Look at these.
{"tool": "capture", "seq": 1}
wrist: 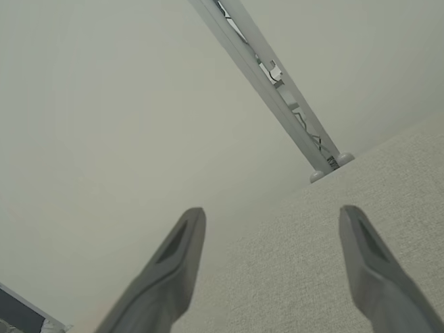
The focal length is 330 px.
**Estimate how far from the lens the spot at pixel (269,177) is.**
Roughly 793 millimeters.

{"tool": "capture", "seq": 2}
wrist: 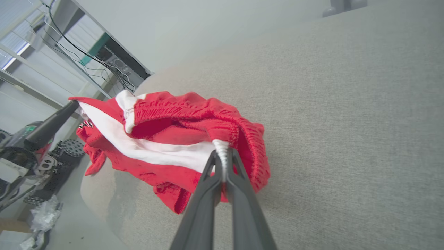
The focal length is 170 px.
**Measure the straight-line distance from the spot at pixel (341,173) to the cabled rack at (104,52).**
I get 1939 millimeters.

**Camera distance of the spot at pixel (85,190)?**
I'd say 479 millimeters.

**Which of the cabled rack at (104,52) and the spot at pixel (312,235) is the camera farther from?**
The cabled rack at (104,52) sits farther back.

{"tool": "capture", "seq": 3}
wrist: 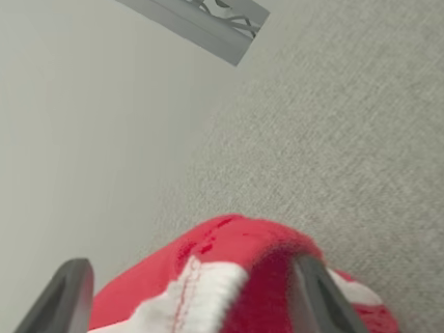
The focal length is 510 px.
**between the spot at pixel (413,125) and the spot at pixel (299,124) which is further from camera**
It would be the spot at pixel (299,124).

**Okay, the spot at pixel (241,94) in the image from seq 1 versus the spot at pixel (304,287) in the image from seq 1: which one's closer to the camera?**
That would be the spot at pixel (304,287) in the image from seq 1.

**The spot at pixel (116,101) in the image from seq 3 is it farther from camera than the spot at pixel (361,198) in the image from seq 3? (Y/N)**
Y

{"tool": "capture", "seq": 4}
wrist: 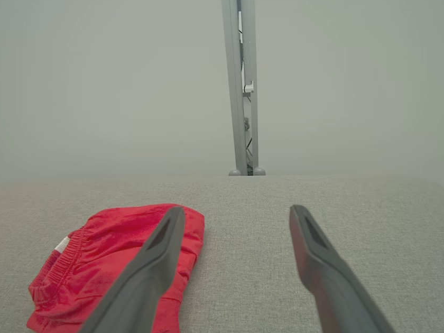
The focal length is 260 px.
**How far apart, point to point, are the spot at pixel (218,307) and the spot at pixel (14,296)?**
Roughly 238 millimeters.

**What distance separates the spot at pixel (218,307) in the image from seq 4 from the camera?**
It's 251 millimeters away.

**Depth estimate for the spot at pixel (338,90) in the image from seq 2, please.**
The spot at pixel (338,90) in the image from seq 2 sits about 202 millimeters away.

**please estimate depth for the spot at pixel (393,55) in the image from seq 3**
172 millimeters, roughly.

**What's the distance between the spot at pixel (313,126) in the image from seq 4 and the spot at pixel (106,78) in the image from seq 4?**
roughly 590 millimeters

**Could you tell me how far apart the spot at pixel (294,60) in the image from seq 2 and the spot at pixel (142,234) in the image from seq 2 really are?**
About 374 millimeters, straight-line.

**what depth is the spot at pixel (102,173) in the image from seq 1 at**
It's about 849 millimeters away.

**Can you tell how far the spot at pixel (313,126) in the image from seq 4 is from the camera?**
Somewhere near 742 millimeters.

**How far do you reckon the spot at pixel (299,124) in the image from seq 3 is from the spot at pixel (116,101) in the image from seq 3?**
That's roughly 449 millimeters.

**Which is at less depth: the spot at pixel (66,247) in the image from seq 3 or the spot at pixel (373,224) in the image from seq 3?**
The spot at pixel (373,224) in the image from seq 3 is nearer the lens.

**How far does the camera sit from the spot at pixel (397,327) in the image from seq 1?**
The depth is 62 millimeters.

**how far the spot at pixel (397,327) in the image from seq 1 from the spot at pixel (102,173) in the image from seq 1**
About 850 millimeters, straight-line.

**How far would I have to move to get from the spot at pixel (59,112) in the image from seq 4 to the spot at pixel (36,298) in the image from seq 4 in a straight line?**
About 710 millimeters.

